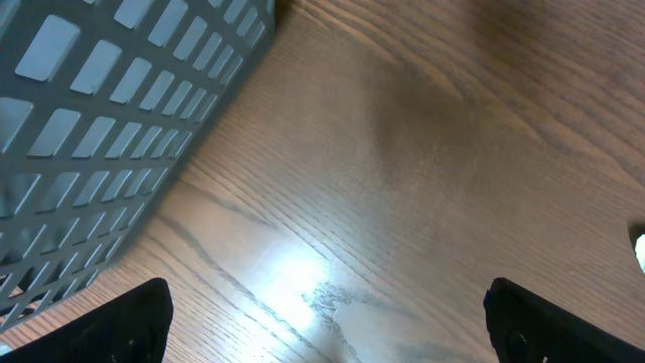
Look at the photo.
Projected onto the approach axis, the distance from the fingertips to the grey plastic lattice basket at <126, 70> comes to 100 millimetres.
Measured sideways from the fingers, the position of the grey plastic lattice basket at <126, 70> is 99 millimetres to the left.
Measured in the wrist cam image, the grey plastic lattice basket at <126, 70>'s vertical distance from the end effector's aim line is 51 millimetres up.
